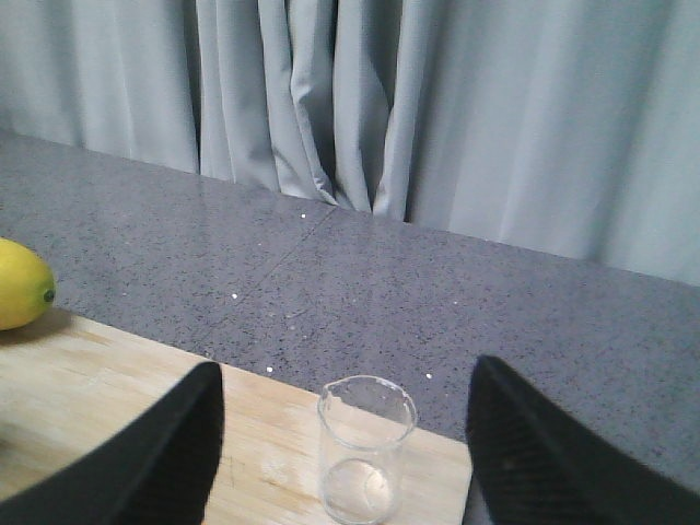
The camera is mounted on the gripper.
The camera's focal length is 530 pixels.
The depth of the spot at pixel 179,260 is 52.4 centimetres.
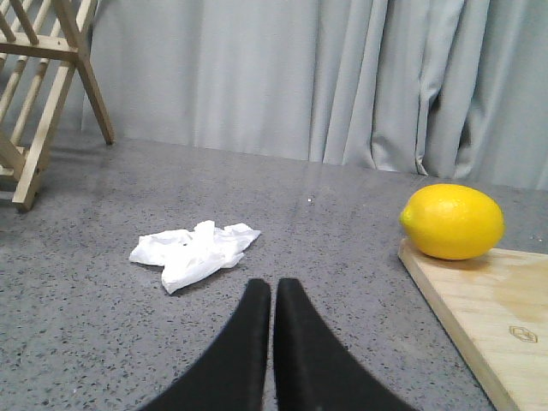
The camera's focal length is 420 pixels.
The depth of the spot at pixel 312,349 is 7.8 centimetres.
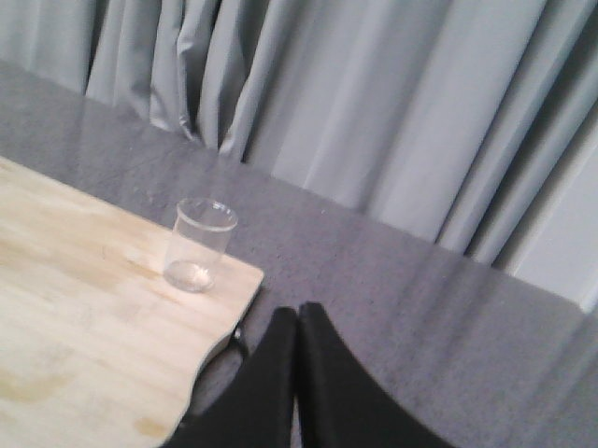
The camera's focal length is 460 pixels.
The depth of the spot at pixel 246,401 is 7.3 centimetres.
